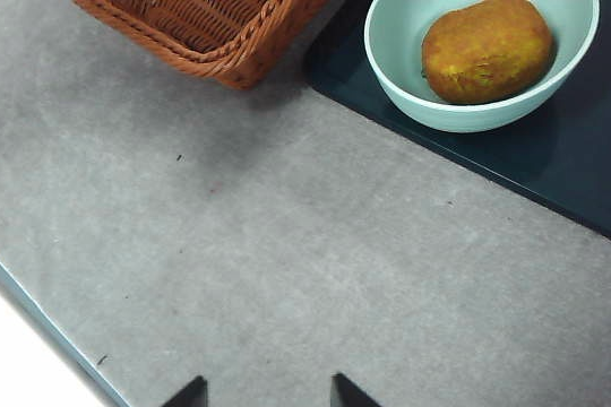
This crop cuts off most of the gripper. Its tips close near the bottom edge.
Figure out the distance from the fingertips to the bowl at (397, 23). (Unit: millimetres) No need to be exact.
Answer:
281
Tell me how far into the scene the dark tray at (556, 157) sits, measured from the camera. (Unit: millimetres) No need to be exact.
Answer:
301
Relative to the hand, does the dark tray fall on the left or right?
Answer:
right
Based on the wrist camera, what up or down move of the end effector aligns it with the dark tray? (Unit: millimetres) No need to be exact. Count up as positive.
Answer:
25
